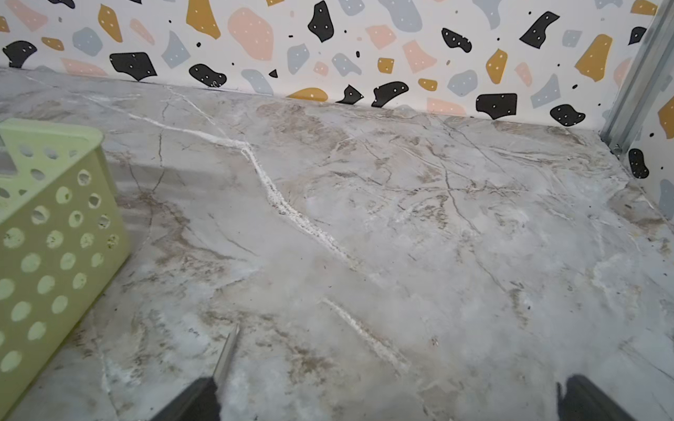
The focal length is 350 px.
the spot at pixel <615, 121> z distance from camera	412 millimetres
the spot at pixel <449, 190> depth beyond the spot at pixel <208, 301>	77 millimetres
the spot at pixel <164, 257> distance from the spot at pixel <94, 406>	92 millimetres
distance from camera to the spot at pixel <241, 241>	278 millimetres
how much farther the spot at pixel <164, 257> is than the spot at pixel <94, 406>	70 millimetres
depth reading for the spot at pixel <369, 89>	472 millimetres
